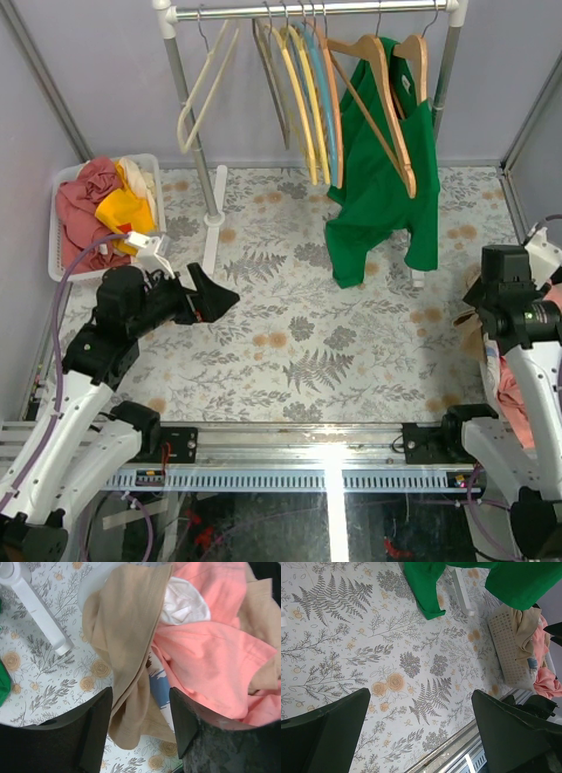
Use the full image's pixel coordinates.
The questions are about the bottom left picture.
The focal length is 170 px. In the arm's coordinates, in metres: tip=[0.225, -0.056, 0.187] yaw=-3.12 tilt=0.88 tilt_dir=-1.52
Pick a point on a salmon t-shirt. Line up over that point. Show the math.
Salmon t-shirt: at (210, 663)
Spot straight below the gripper: (143, 685)
Error right in the image: about 0.076 m
Error up in the image: about 0.025 m
Image right, in the arm's axes = (cos(yaw), sin(yaw)) = (cos(-3.12), sin(-3.12)) = (-1.000, -0.022)
Image up, in the arm's axes = (-sin(yaw), cos(yaw)) = (0.022, -1.000)
Move = error right * image right + error up * image up = 0.076 * (-1.000, -0.022) + 0.025 * (0.022, -1.000) = (-0.075, -0.027) m
New position = tip + move = (0.225, -0.056) + (-0.075, -0.027) = (0.150, -0.083) m
Length of the move = sqrt((-0.075)^2 + (-0.027)^2) = 0.080 m
Lined up already (within 0.02 m)? 0.080 >= 0.02, so no
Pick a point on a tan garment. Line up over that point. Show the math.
Tan garment: at (122, 628)
Spot straight below the gripper: (143, 685)
Error right in the image: about -0.022 m
Error up in the image: about 0.064 m
Image right, in the arm's axes = (cos(yaw), sin(yaw)) = (cos(-3.12), sin(-3.12)) = (-1.000, -0.022)
Image up, in the arm's axes = (-sin(yaw), cos(yaw)) = (0.022, -1.000)
Move = error right * image right + error up * image up = -0.022 * (-1.000, -0.022) + 0.064 * (0.022, -1.000) = (0.023, -0.064) m
New position = tip + move = (0.225, -0.056) + (0.023, -0.064) = (0.248, -0.120) m
Length of the move = sqrt(0.023^2 + (-0.064)^2) = 0.068 m
Lined up already (within 0.02 m)? 0.068 >= 0.02, so no
